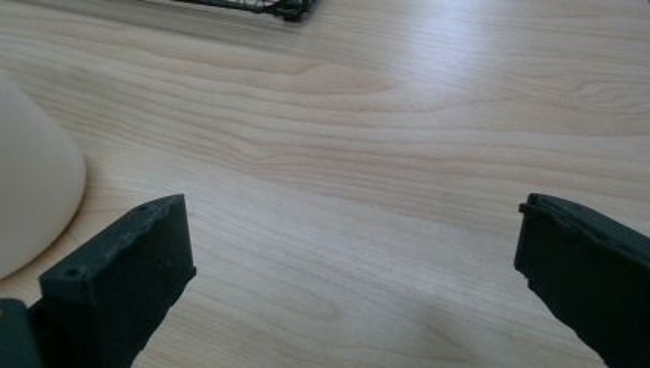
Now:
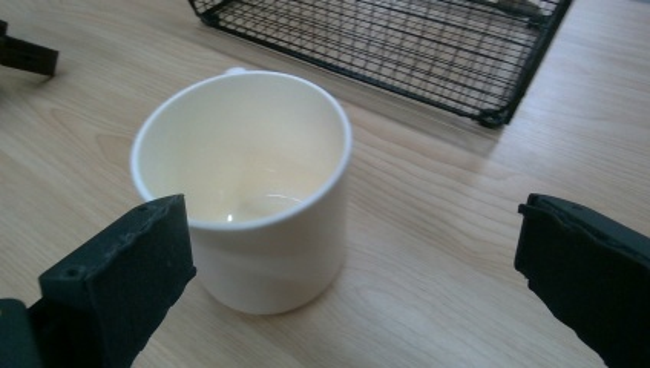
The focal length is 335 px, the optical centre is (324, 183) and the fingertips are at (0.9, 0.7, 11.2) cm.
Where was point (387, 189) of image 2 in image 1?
[161, 111]
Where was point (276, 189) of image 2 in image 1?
out of view
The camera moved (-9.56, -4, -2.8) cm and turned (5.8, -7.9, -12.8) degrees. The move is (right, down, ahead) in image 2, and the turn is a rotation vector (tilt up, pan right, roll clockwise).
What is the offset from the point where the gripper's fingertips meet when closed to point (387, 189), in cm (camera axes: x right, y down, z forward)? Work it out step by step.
Same point in image 1: (161, 111)
Lens distortion: small
Corrected for the turn = (161, 111) rotated by (-5.8, 7.9, 12.8) degrees = (232, 122)
Disparity in x = 232 - 387 = -155 px
Pixels from centre = 232 - 324 = -92 px
Depth = (focal length * move right - pixels from centre * move ahead) / disparity = (335 * (-9.56) - (-92) * (-2.8)) / (-155) = (-3202.6 - 257.6) / (-155) = -3460.2 / (-155) = 22.3 cm
Right of the camera = (x - centre x) * depth / focal length = (387 - 324) * 22.3 / 335 = 4.2 cm
Down from the camera = (y - centre y) * depth / focal length = (189 - 183) * 22.3 / 335 = 0.4 cm
Offset = (right, down, depth) - fingertips = (4.2, 0.4, 22.3) - (0.9, 0.7, 11.2) = (3.3, -0.3, 11.1) cm
If I closed now, would that point be between the fingertips? no
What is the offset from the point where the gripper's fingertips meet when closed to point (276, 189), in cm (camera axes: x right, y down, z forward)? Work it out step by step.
Same point in image 1: out of view, so can't triangulate
Depth by eye ~ 20.7 cm
Right of the camera = (x - centre x) * depth / focal length = (276 - 324) * 20.7 / 335 = -3.0 cm
Down from the camera = (y - centre y) * depth / focal length = (189 - 183) * 20.7 / 335 = 0.4 cm
Offset = (right, down, depth) - fingertips = (-3.0, 0.4, 20.7) - (0.9, 0.7, 11.2) = (-3.9, -0.3, 9.5) cm
If I closed now, would that point be between the fingertips? no
